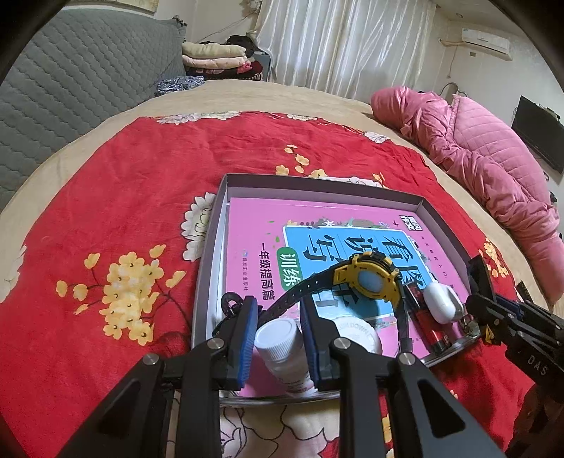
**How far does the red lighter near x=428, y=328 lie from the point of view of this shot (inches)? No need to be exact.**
6

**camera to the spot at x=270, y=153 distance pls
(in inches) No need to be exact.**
12

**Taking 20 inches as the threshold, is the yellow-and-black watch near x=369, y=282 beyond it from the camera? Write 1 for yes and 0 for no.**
0

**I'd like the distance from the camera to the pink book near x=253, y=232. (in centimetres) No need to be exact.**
22

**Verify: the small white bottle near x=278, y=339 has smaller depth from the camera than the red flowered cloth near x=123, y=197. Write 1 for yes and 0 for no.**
1

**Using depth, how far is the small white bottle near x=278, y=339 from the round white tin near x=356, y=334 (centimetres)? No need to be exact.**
7

